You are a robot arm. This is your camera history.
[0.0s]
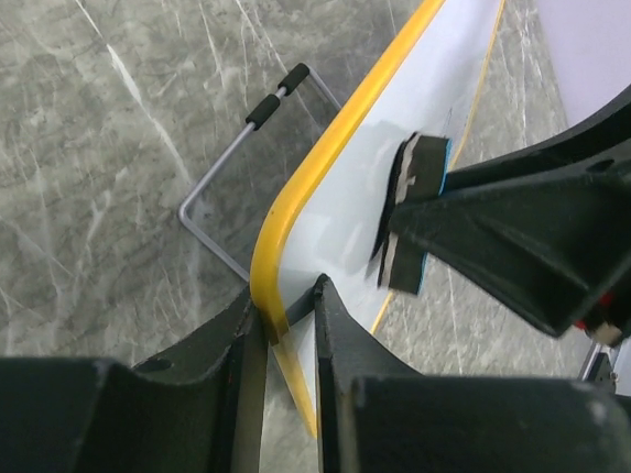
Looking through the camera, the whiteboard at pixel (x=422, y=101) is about 7 inches away.
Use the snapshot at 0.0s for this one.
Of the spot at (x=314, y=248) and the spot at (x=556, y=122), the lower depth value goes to the spot at (x=314, y=248).
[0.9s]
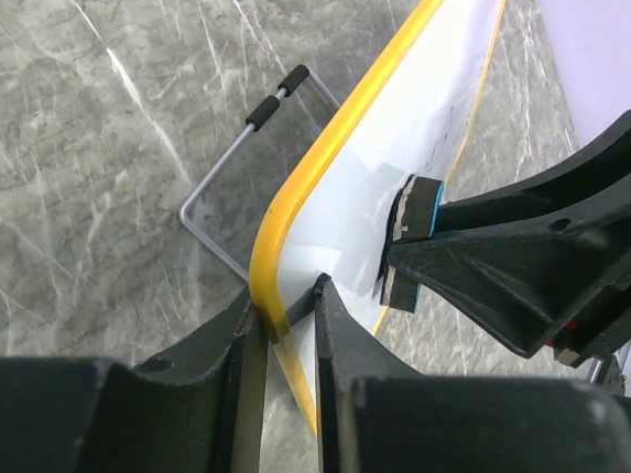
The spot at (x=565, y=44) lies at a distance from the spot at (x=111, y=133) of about 28 inches.
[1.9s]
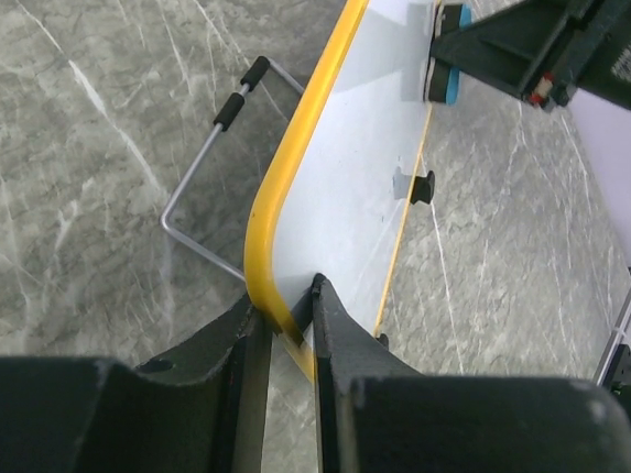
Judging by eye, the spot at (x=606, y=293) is 25 inches from the camera.
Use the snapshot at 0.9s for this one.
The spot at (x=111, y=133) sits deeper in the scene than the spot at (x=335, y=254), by 3 inches.
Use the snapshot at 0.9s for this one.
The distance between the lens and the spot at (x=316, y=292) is 5 inches.
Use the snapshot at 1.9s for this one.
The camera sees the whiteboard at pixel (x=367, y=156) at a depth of 8 inches.
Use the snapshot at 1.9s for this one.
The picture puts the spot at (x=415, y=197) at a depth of 15 inches.
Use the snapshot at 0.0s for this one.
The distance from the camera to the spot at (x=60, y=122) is 8 inches.
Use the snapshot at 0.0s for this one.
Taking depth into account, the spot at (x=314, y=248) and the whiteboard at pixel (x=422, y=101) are 4 inches apart.
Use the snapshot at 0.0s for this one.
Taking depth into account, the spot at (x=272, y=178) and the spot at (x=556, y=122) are 21 inches apart.
